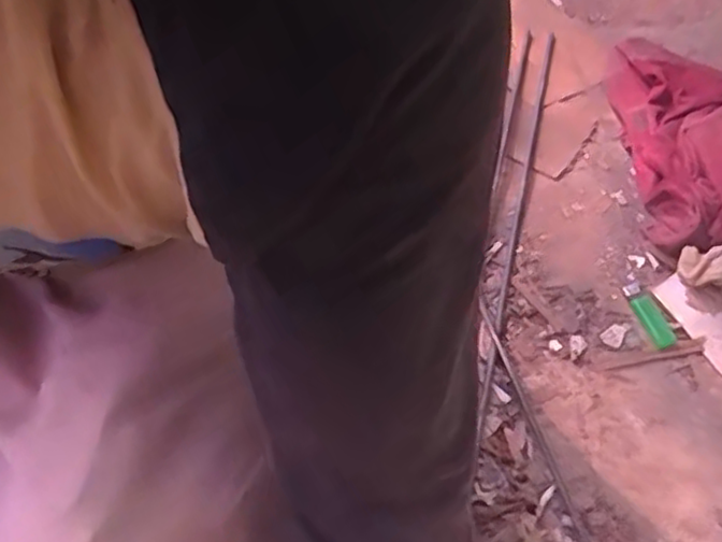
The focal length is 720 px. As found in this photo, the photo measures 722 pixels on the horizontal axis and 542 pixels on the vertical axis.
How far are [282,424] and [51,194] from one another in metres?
0.134

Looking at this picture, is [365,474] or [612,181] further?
[612,181]

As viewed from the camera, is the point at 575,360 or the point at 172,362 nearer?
the point at 172,362

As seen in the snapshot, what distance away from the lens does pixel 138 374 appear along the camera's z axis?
357 millimetres

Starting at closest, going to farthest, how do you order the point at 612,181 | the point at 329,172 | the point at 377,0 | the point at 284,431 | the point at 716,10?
the point at 377,0 < the point at 329,172 < the point at 284,431 < the point at 612,181 < the point at 716,10

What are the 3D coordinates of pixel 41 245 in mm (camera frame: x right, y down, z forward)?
(-125, -10, 281)

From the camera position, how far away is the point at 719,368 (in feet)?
2.464

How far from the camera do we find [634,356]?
0.759 meters

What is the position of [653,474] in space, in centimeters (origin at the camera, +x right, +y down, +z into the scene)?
(28.0, 19.5, 68.9)

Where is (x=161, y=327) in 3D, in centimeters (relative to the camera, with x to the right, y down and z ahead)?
(-10.3, 2.9, 37.2)

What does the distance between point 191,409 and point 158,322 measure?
49 mm

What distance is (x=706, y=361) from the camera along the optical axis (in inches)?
29.19

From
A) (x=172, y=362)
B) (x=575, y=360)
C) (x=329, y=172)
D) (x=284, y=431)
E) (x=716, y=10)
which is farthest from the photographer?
(x=716, y=10)

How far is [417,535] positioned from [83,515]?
0.496ft

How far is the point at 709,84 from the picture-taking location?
0.932 meters

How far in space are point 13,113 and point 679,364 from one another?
706 mm

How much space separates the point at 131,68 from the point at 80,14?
0.017m

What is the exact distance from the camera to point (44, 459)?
0.334 meters

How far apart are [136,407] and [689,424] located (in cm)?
57.8

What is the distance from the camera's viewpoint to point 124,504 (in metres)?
0.334

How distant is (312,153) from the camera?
0.188m

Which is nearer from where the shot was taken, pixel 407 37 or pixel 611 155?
pixel 407 37

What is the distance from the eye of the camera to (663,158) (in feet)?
2.801
